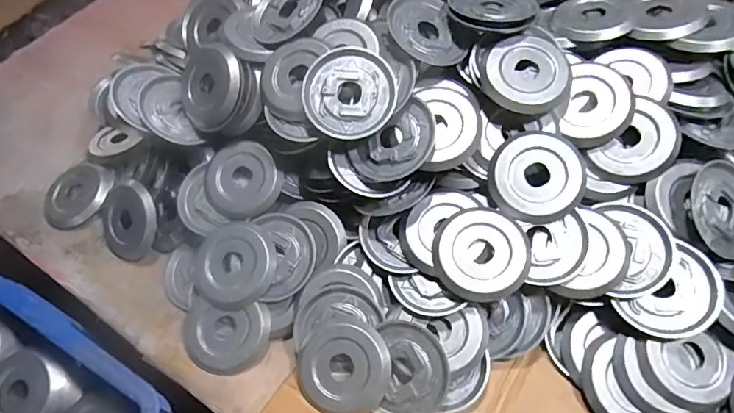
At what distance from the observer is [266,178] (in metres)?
0.489

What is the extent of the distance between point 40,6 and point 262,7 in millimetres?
1290

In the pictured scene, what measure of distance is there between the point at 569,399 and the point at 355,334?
19.6cm

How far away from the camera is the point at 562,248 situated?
1.391 ft

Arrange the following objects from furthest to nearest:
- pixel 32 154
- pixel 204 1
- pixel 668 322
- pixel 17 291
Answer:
pixel 32 154, pixel 204 1, pixel 17 291, pixel 668 322

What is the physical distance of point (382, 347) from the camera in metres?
0.415

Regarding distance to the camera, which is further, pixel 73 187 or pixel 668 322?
pixel 73 187

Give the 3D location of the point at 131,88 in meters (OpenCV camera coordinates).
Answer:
(-0.251, -0.125, 0.500)

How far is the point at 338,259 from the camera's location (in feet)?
1.524

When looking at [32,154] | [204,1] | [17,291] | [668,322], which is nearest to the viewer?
[668,322]

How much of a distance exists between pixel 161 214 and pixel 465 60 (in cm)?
37.6

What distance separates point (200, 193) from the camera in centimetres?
50.4

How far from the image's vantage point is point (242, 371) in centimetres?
44.4

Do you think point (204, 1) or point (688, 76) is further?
point (204, 1)

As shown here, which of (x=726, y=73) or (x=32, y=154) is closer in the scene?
(x=726, y=73)

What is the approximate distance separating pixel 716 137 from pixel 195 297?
1.736 feet

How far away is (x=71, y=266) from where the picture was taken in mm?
521

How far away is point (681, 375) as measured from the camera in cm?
39.2

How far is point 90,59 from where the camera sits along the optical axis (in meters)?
0.702

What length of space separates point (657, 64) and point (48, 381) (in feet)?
2.192

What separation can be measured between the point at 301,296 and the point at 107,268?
238 millimetres

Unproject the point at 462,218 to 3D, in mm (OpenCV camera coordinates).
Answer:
(88, 11, 435)

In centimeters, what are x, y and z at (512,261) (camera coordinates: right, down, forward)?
(12.8, 4.8, 41.3)
